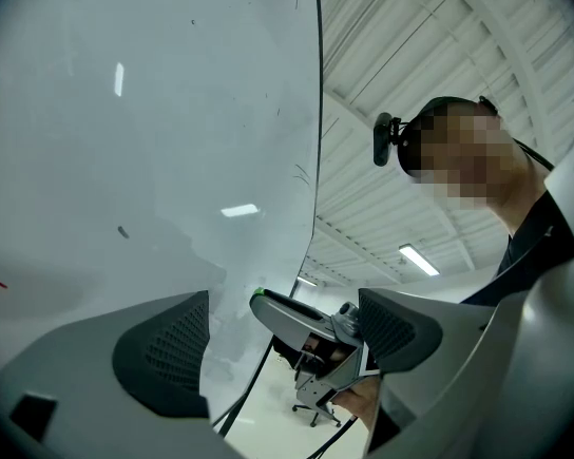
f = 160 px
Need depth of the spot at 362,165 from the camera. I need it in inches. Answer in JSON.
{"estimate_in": 66.7}
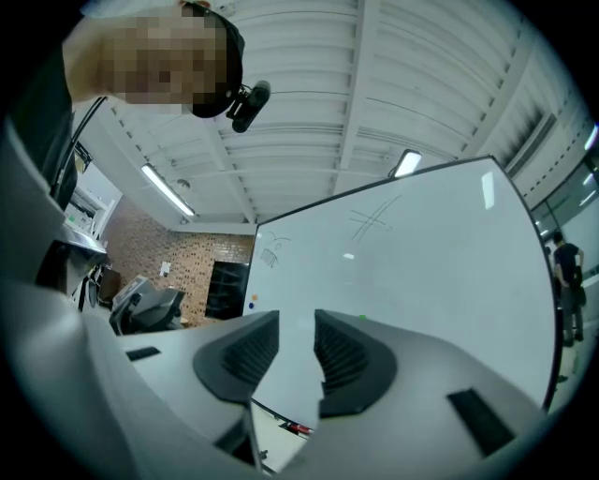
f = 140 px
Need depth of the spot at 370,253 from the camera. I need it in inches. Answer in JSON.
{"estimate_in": 16.7}
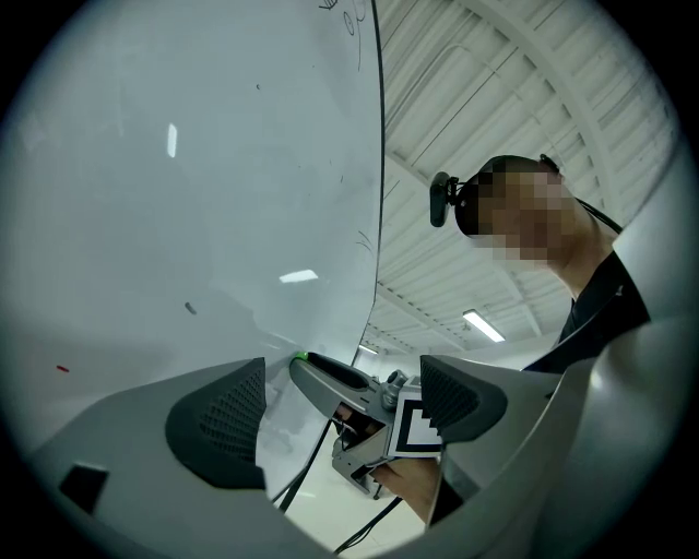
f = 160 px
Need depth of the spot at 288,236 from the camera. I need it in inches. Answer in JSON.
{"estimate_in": 5.6}
